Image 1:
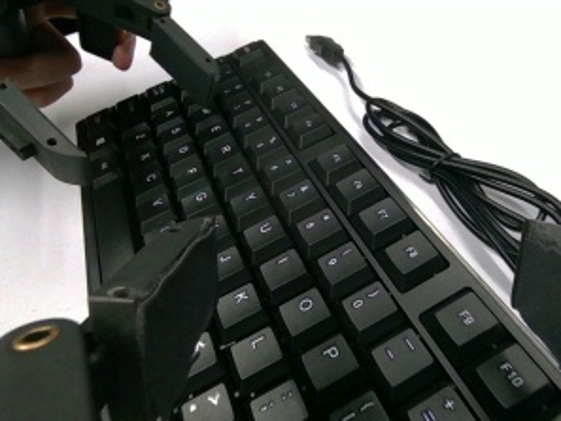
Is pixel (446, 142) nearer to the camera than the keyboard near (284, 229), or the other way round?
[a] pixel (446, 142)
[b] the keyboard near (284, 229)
[b] the keyboard near (284, 229)
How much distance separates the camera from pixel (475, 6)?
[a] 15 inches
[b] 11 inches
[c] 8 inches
[b] 11 inches
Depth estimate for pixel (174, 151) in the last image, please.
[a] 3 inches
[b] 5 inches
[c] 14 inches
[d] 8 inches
[d] 8 inches
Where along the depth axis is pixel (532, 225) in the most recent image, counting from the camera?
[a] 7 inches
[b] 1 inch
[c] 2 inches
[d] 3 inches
[d] 3 inches
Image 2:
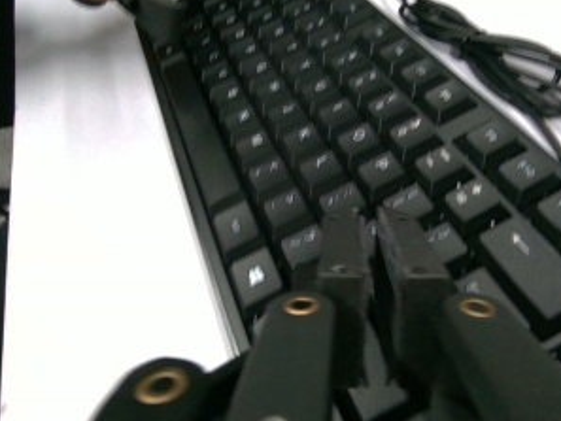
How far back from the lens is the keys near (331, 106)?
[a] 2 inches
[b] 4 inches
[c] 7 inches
[c] 7 inches
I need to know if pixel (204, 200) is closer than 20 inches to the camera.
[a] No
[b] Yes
[b] Yes
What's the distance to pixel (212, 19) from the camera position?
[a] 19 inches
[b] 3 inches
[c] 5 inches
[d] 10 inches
[d] 10 inches
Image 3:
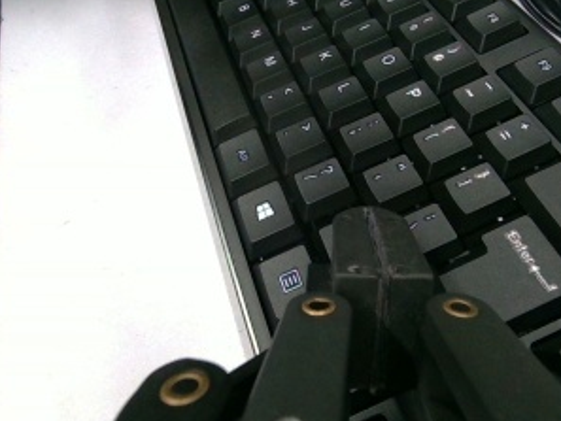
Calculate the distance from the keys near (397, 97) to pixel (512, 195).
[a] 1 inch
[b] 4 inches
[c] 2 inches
[c] 2 inches
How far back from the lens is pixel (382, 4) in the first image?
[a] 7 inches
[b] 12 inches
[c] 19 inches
[b] 12 inches
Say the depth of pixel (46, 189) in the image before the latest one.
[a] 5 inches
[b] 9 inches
[b] 9 inches
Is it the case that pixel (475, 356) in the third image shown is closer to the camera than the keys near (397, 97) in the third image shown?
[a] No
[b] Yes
[b] Yes
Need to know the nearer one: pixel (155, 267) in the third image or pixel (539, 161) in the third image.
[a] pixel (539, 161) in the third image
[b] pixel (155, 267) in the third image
[a] pixel (539, 161) in the third image
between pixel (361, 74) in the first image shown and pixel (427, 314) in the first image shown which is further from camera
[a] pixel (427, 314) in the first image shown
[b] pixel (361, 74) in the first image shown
[b] pixel (361, 74) in the first image shown
